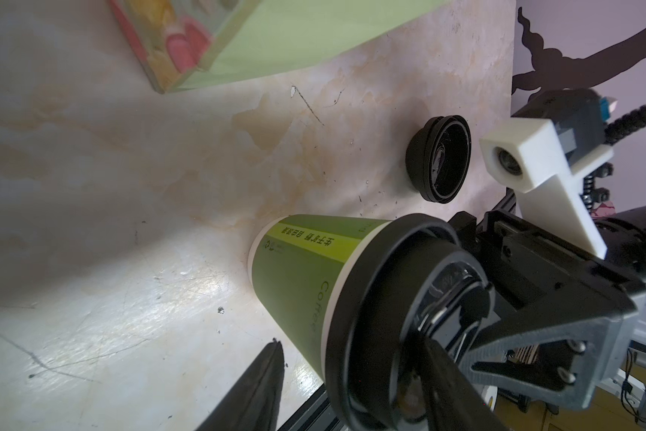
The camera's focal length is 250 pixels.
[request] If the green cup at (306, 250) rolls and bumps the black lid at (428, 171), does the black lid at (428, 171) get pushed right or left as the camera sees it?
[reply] right
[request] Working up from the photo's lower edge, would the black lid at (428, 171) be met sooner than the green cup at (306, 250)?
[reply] no
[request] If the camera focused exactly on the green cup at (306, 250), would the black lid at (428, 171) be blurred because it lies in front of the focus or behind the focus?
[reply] behind the focus
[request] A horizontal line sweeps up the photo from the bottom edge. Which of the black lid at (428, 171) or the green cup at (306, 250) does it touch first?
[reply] the green cup
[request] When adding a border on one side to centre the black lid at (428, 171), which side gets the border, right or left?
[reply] right
